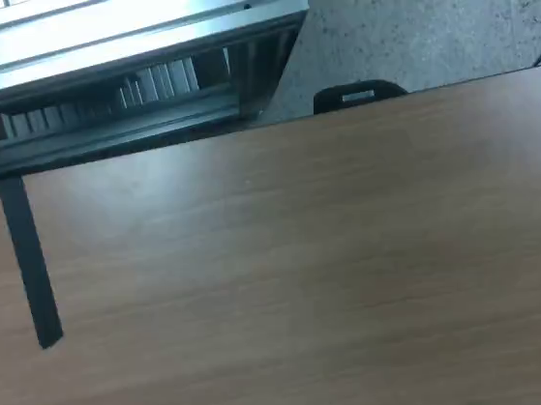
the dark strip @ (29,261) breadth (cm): 2
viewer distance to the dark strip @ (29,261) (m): 0.54
